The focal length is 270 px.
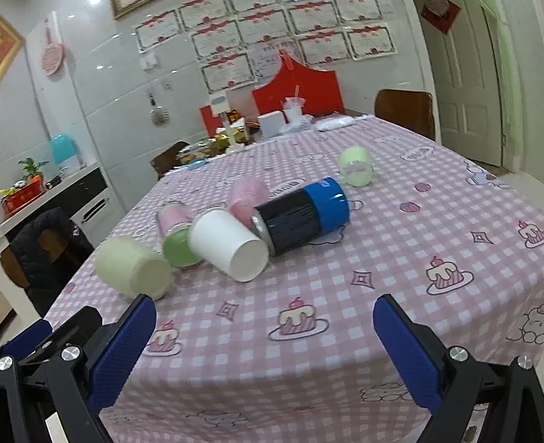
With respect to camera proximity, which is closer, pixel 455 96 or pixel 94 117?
pixel 94 117

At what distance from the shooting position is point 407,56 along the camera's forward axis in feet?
4.059

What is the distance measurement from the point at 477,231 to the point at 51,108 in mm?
2153

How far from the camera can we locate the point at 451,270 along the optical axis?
0.229 metres

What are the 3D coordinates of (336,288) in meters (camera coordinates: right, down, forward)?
(0.065, 0.067, 0.264)

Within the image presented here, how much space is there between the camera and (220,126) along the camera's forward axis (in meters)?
1.287

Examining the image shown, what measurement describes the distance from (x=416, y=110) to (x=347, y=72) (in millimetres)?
674

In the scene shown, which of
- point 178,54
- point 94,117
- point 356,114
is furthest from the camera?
point 94,117

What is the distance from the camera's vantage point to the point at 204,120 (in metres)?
1.291

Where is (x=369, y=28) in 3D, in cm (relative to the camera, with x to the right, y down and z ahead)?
(55.8, -107.4, 117.8)

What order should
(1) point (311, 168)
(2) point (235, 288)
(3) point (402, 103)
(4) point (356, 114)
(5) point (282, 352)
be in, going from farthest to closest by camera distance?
(4) point (356, 114)
(3) point (402, 103)
(1) point (311, 168)
(2) point (235, 288)
(5) point (282, 352)

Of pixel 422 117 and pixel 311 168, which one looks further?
pixel 422 117

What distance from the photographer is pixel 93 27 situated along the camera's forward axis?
3.586 ft

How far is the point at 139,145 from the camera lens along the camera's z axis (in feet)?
4.840

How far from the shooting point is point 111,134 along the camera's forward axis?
1434 mm

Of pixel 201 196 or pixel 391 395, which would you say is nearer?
pixel 391 395

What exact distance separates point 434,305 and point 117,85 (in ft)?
5.786

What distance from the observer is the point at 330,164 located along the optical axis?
588mm

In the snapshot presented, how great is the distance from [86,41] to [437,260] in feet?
6.477

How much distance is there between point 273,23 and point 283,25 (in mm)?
56

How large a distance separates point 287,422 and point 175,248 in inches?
10.88

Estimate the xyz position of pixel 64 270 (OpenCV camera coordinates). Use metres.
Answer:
(-0.939, 0.224, 0.963)

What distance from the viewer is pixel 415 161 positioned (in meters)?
0.471
